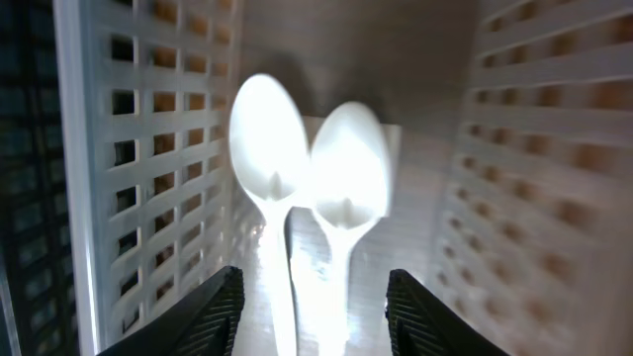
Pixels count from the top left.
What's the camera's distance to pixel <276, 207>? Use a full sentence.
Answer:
Pixel <276, 207> lies at roughly 15.0 cm from the camera.
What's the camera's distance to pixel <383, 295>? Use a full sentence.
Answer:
Pixel <383, 295> lies at roughly 17.2 cm from the camera.
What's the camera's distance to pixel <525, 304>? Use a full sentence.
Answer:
Pixel <525, 304> lies at roughly 8.9 cm from the camera.
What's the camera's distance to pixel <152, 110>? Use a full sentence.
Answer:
Pixel <152, 110> lies at roughly 9.8 cm from the camera.
